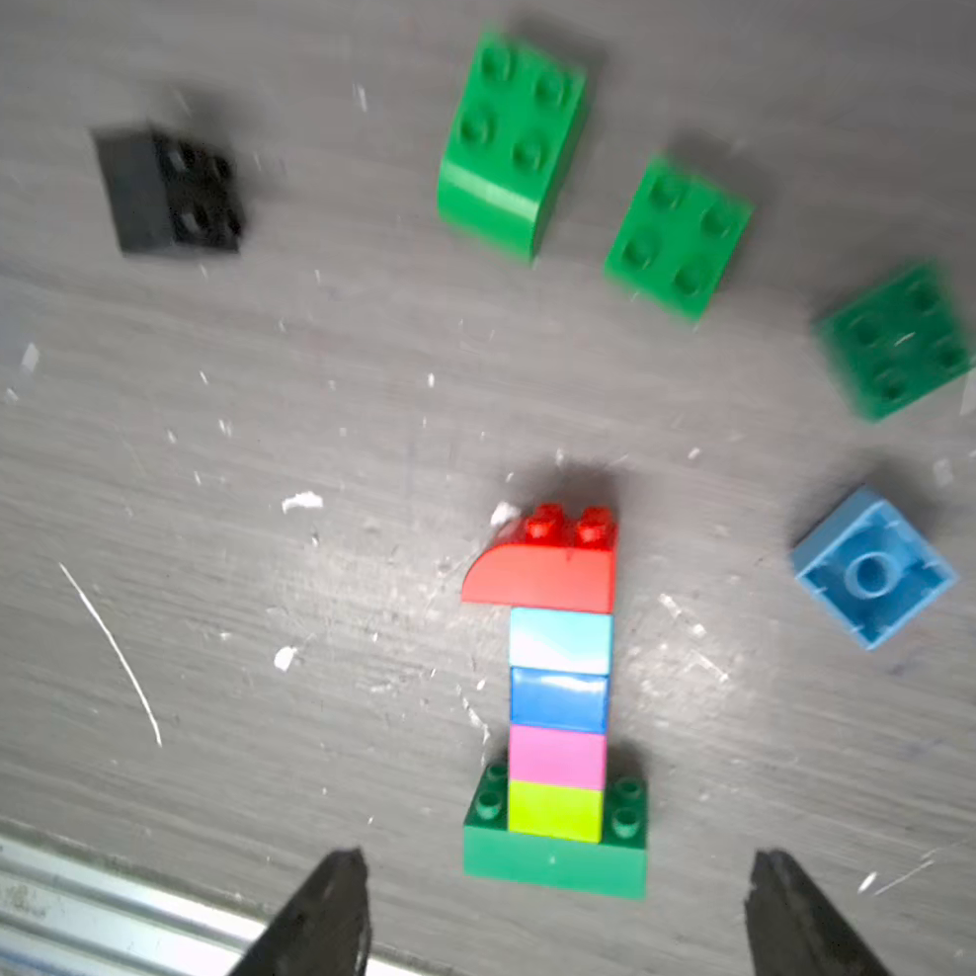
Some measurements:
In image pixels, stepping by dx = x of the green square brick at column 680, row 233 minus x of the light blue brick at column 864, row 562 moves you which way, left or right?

left

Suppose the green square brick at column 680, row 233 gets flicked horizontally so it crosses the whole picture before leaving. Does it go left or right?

left

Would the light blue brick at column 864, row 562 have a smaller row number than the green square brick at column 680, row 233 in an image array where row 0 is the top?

no

